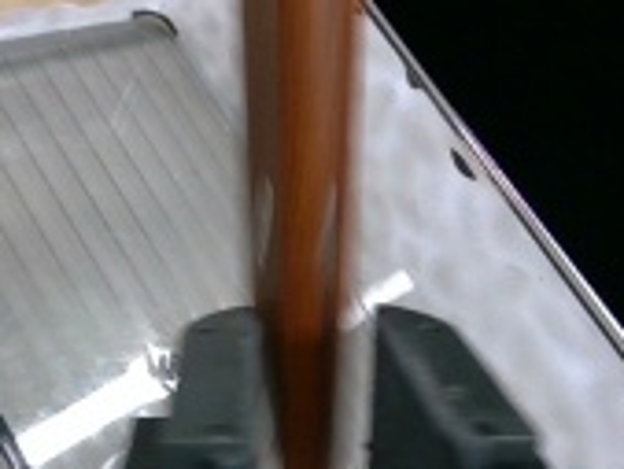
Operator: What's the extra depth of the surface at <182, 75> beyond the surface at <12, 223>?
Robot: Roughly 6.6 centimetres
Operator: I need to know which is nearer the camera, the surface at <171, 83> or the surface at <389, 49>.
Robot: The surface at <389, 49>
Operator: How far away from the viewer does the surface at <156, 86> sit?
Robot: Roughly 29.0 centimetres
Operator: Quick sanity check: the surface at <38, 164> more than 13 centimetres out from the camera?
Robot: Yes
